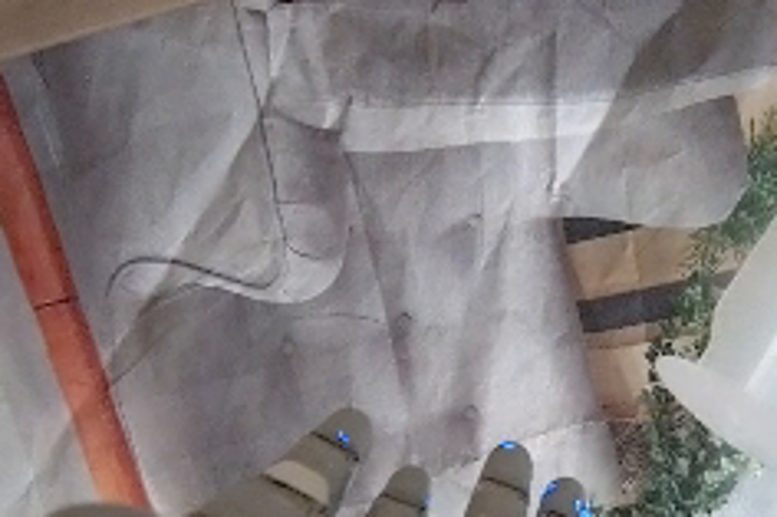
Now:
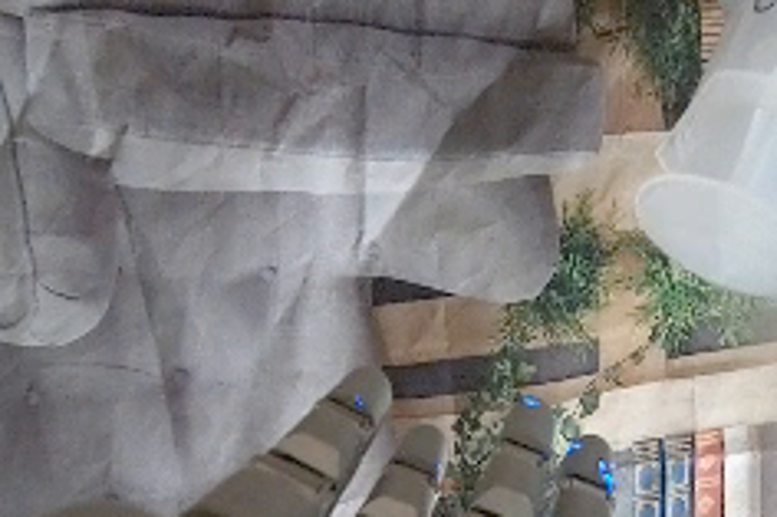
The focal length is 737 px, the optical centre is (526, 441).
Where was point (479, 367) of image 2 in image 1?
[669, 294]
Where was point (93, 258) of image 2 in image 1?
[329, 220]
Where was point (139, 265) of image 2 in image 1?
[366, 222]
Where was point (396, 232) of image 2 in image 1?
[586, 171]
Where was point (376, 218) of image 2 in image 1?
[567, 160]
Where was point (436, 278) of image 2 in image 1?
[625, 211]
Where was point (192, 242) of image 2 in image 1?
[409, 197]
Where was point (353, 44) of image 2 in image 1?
out of view
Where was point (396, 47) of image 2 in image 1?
out of view
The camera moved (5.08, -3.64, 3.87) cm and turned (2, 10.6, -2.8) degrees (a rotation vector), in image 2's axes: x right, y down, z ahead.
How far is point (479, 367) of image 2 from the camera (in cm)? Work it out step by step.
Same point in image 1: (669, 294)
Lens distortion: small, but non-square pixels can throw off triangulation
Depth ≈ 64.1 cm
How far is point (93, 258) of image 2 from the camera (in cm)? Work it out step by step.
Same point in image 1: (329, 220)
Lens distortion: small, but non-square pixels can throw off triangulation
Depth ≈ 54.5 cm
